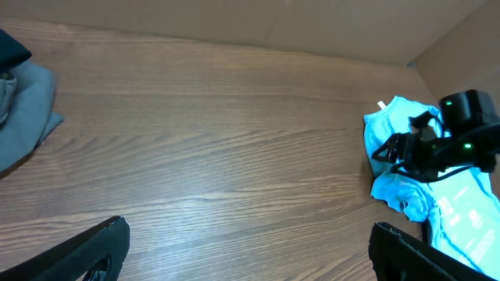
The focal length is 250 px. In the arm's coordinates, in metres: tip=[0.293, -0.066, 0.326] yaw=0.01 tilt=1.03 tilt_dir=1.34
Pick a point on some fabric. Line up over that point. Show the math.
Fabric: pixel (30, 122)
Going straight down, the gripper lands at: (161, 271)
Gap right in the image ~ -0.221 m
Gap up in the image ~ 0.185 m
Image right, in the arm's axes = (cos(yaw), sin(yaw)) = (cos(0.01), sin(0.01)) = (1.000, 0.010)
Image up, in the arm's axes = (-sin(yaw), cos(yaw)) = (-0.010, 1.000)
Move = gap right * image right + gap up * image up = -0.221 * (1.000, 0.010) + 0.185 * (-0.010, 1.000) = (-0.223, 0.183) m
Target = tip + move = (0.293, -0.066) + (-0.223, 0.183) = (0.070, 0.117) m
Distance to move = sqrt((-0.223)**2 + 0.183**2) = 0.288 m
Lined up before moving (within 0.02 m)? 0.288 >= 0.02, so no
